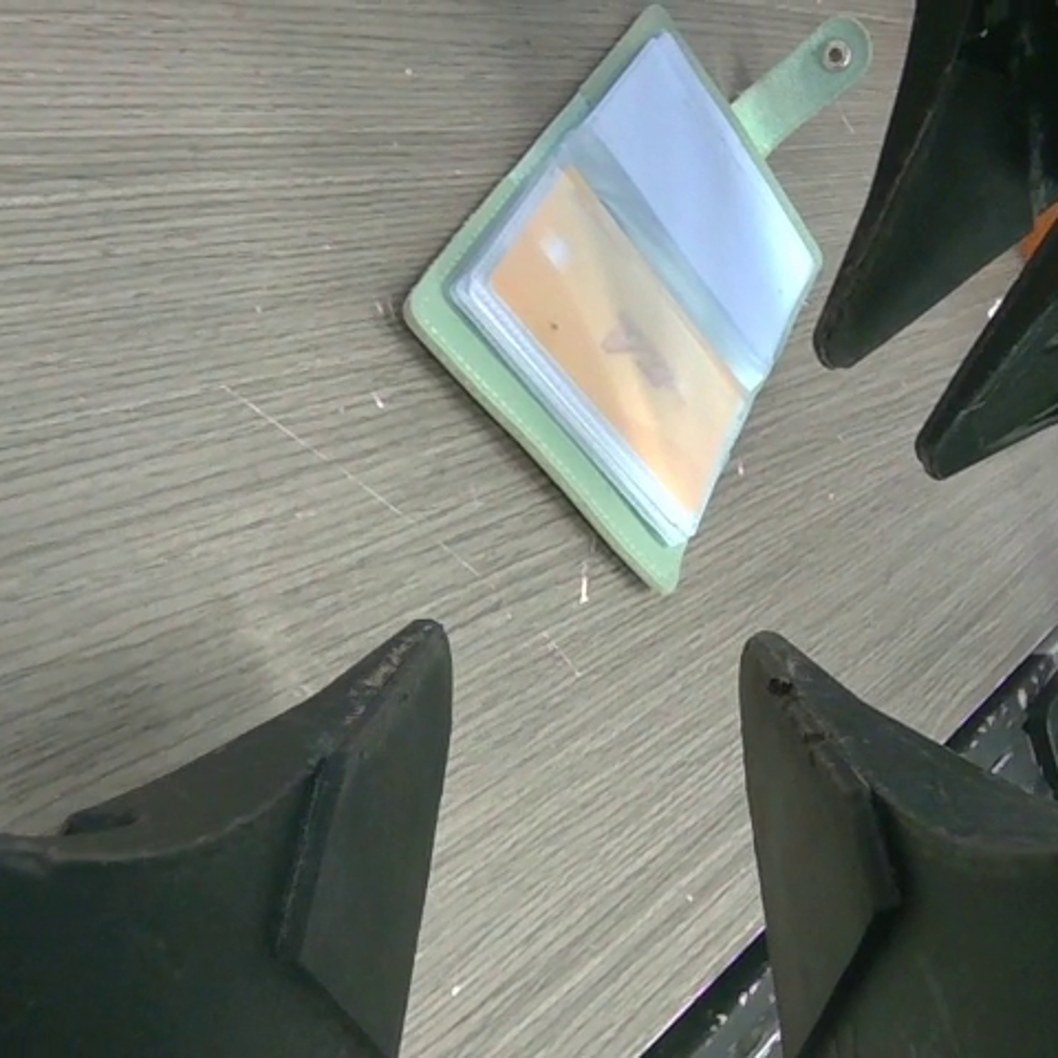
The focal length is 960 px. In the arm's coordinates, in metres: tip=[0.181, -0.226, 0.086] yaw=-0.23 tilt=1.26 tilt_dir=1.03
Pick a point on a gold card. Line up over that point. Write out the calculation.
Gold card: pixel (578, 287)
Going straight down, the gripper lands at: (356, 685)
Error right in the picture ≈ 0.046 m
Error up in the picture ≈ 0.103 m
Picture right, in the arm's axes = (cos(yaw), sin(yaw)) = (cos(-0.23), sin(-0.23)) = (0.974, -0.228)
Picture up, in the arm's axes = (-sin(yaw), cos(yaw)) = (0.228, 0.974)
Move = error right × picture right + error up × picture up = 0.046 × (0.974, -0.228) + 0.103 × (0.228, 0.974) = (0.068, 0.090) m
Goal = tip + move = (0.181, -0.226) + (0.068, 0.090) = (0.249, -0.136) m
Length of the move = √(0.068² + 0.090²) = 0.113 m
Lined up to begin with (within 0.02 m)? 0.113 ≥ 0.02, so no
